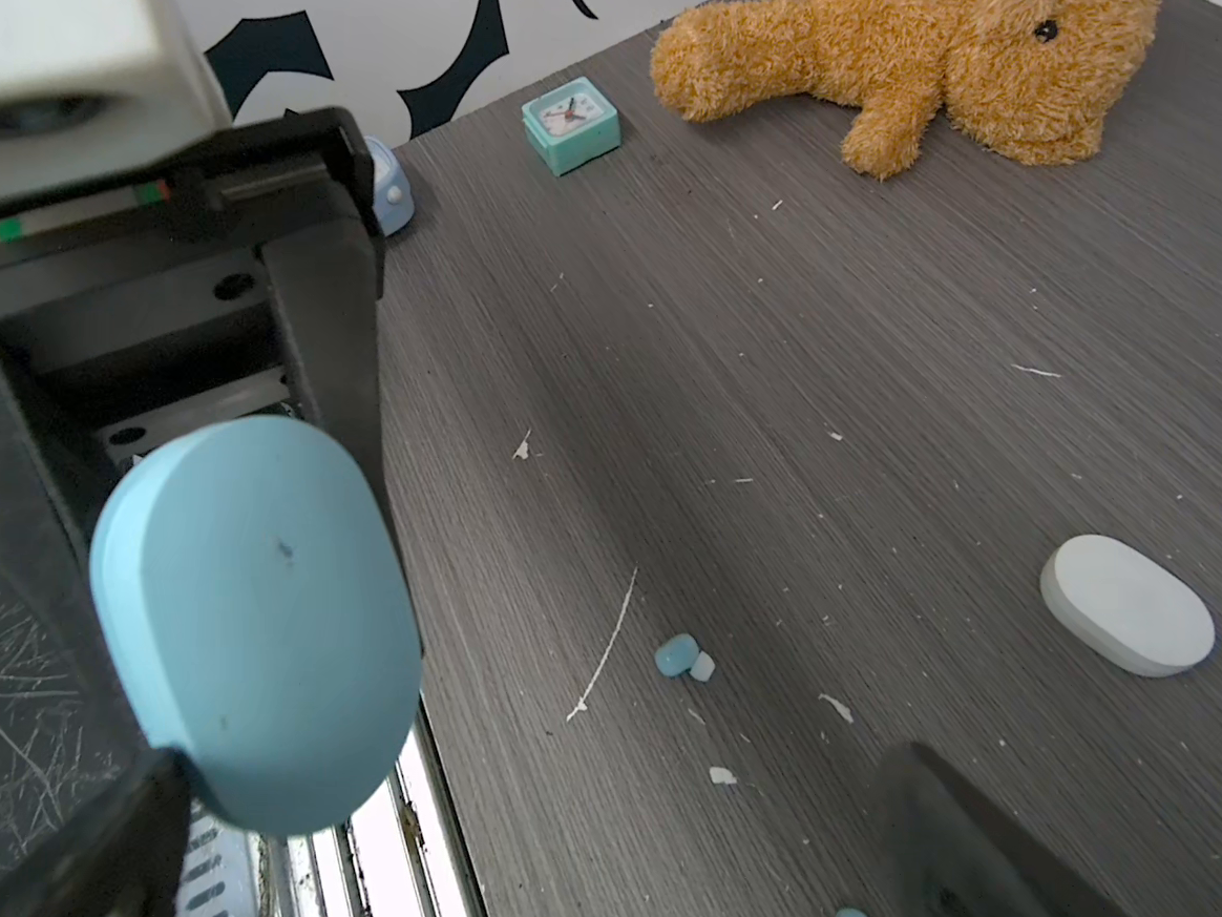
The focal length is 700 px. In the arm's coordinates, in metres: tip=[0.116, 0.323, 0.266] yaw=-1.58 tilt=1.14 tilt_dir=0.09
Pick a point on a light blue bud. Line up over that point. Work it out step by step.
Light blue bud: at (676, 655)
Going straight down, the gripper lands at: (660, 902)
Error right in the picture ~ 0.017 m
Error up in the picture ~ 0.088 m
Picture right, in the arm's axes = (cos(yaw), sin(yaw)) = (cos(-1.58), sin(-1.58)) = (-0.009, -1.000)
Picture up, in the arm's axes = (-sin(yaw), cos(yaw)) = (1.000, -0.009)
Move = error right * picture right + error up * picture up = 0.017 * (-0.009, -1.000) + 0.088 * (1.000, -0.009) = (0.088, -0.018) m
Goal = tip + move = (0.116, 0.323) + (0.088, -0.018) = (0.204, 0.305) m
Distance to move = sqrt(0.088**2 + (-0.018)**2) = 0.090 m
Lined up before the move (within 0.02 m)? 0.090 >= 0.02, so no
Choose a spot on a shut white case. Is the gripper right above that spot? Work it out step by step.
Shut white case: at (1128, 619)
Going straight down, the gripper lands at: (660, 902)
Error right in the picture ~ 0.206 m
Error up in the picture ~ 0.087 m
Picture right, in the arm's axes = (cos(yaw), sin(yaw)) = (cos(-1.58), sin(-1.58)) = (-0.009, -1.000)
Picture up, in the arm's axes = (-sin(yaw), cos(yaw)) = (1.000, -0.009)
Move = error right * picture right + error up * picture up = 0.206 * (-0.009, -1.000) + 0.087 * (1.000, -0.009) = (0.085, -0.207) m
Goal = tip + move = (0.116, 0.323) + (0.085, -0.207) = (0.201, 0.116) m
Distance to move = sqrt(0.085**2 + (-0.207)**2) = 0.224 m
Lined up (within 0.02 m)? 0.224 >= 0.02, so no
